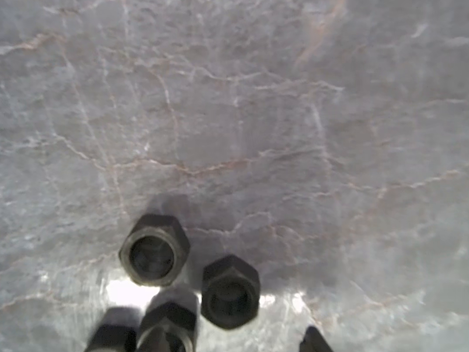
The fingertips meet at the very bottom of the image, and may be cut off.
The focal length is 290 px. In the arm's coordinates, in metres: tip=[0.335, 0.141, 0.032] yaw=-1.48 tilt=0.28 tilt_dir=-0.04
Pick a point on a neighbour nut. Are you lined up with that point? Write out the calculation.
Neighbour nut: pixel (111, 347)
Where the gripper would land: (230, 328)
Error right in the picture ≈ -0.043 m
Error up in the picture ≈ -0.007 m
Picture right, in the arm's axes = (cos(yaw), sin(yaw)) = (cos(-1.48), sin(-1.48)) = (0.091, -0.996)
Picture up, in the arm's axes = (-sin(yaw), cos(yaw)) = (0.996, 0.091)
Move = error right × picture right + error up × picture up = -0.043 × (0.091, -0.996) + (-0.007) × (0.996, 0.091) = (-0.011, 0.042) m
New position = tip + move = (0.335, 0.141) + (-0.011, 0.042) = (0.324, 0.183) m
Distance to move = √((-0.011)² + 0.042²) = 0.043 m
Lined up (within 0.02 m)? 0.043 ≥ 0.02, so no
